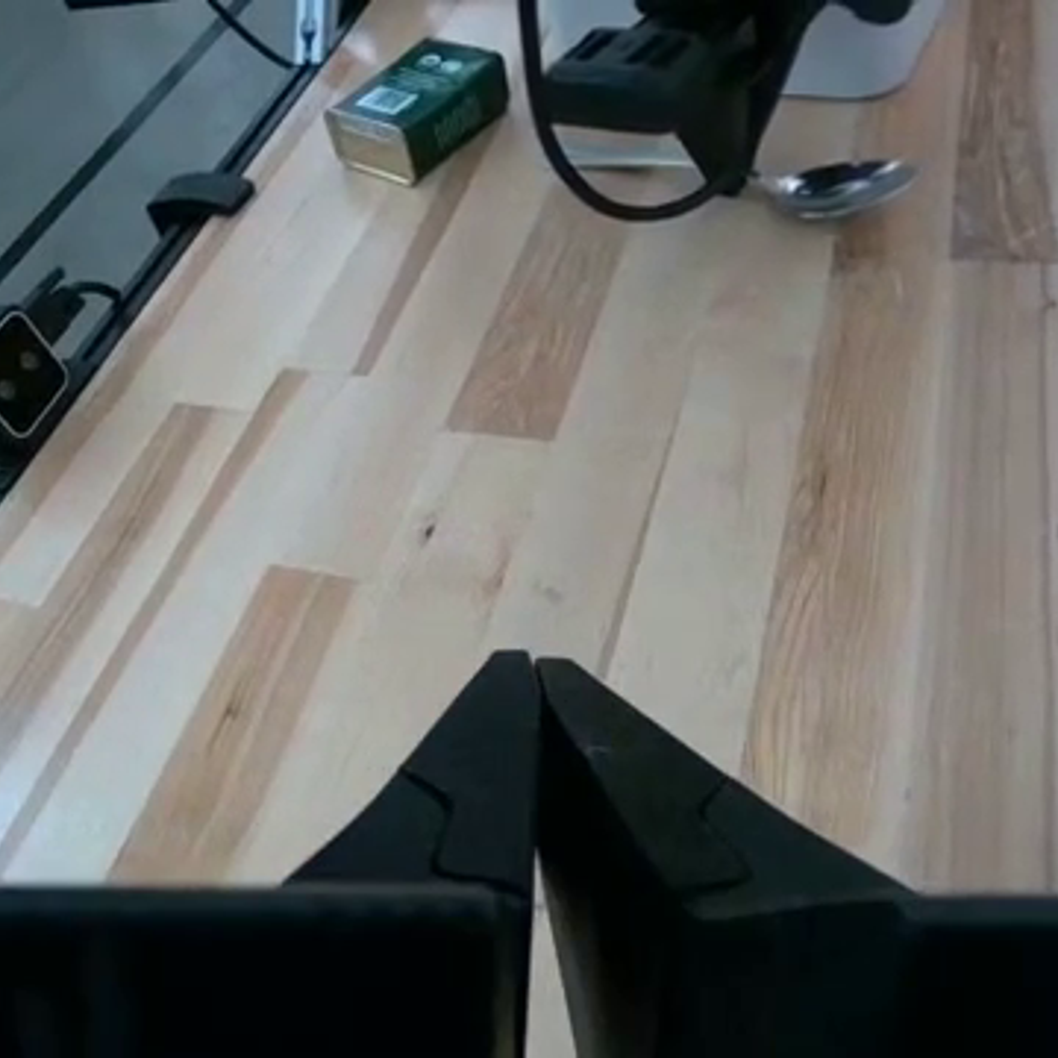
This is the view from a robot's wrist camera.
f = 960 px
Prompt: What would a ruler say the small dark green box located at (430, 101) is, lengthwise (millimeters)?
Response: My estimate is 95 millimeters.

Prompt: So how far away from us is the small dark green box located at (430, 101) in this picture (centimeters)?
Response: I'd estimate 47.9 centimeters.

